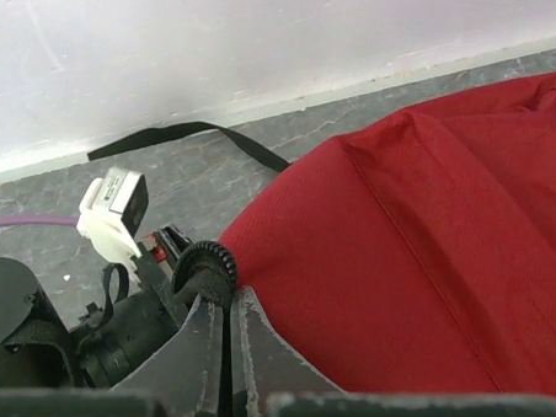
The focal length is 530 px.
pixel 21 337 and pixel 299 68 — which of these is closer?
pixel 21 337

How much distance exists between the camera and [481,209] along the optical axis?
411 mm

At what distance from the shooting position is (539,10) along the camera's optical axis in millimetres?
529

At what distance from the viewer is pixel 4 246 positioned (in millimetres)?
593

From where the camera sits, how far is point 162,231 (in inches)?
12.85

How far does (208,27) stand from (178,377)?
0.48m

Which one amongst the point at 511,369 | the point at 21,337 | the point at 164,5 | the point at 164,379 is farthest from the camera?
the point at 164,5

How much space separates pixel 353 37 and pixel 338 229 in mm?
215

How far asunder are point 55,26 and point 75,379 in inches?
14.58

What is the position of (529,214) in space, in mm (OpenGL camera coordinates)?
(188, -5, -415)

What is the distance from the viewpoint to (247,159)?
1.854 feet

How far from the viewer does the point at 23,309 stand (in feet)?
0.74

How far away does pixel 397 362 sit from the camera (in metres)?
0.38

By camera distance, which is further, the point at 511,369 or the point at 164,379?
the point at 511,369

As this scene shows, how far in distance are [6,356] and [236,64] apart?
1.335ft

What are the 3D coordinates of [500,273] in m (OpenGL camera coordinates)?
(0.156, -0.047, -0.386)

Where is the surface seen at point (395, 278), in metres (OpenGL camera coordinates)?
(0.089, -0.054, -0.411)

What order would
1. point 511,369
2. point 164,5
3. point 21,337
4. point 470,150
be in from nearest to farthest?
point 21,337, point 511,369, point 470,150, point 164,5

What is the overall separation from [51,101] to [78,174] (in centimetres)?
8.9

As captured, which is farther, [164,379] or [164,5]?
[164,5]

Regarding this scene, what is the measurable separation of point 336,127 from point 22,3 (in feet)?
1.05

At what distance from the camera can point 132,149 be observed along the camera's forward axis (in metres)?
0.61

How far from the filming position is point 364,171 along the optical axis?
46.2 centimetres
